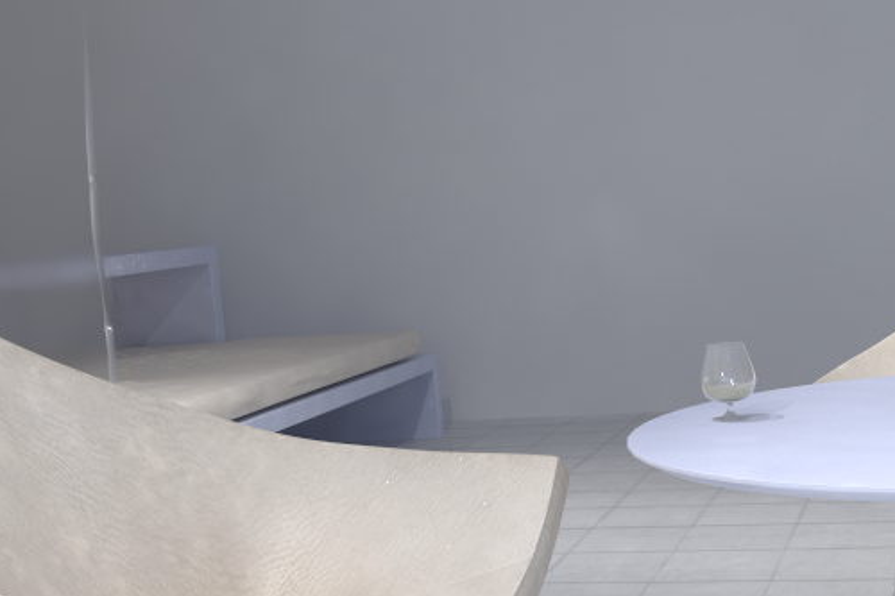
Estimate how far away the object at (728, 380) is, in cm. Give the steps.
Opposite edges: (728, 342), (728, 419)
Actual size ~ 9.4 cm
Apparent size = 419 - 342 = 77 px
Focal length ~ 1590 px
Distance from the camera = focal length * actual size / apparent size = 1590 * 9.4 / 77 = 194.1 cm
